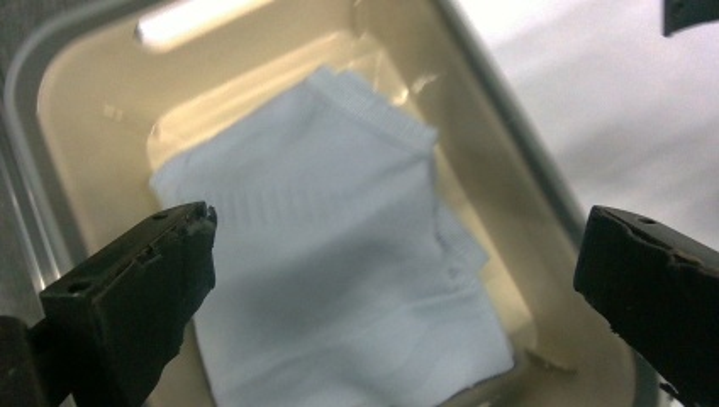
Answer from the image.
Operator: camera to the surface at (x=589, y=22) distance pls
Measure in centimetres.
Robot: 25.4 cm
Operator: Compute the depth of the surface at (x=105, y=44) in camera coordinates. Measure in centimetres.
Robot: 18.3 cm
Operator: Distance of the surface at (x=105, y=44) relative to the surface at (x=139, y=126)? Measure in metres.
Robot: 0.062 m
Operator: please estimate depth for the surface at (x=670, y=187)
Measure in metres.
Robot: 0.236 m
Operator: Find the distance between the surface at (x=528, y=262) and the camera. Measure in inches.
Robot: 7.6 in
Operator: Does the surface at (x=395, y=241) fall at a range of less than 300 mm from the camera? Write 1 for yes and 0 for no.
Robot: 1
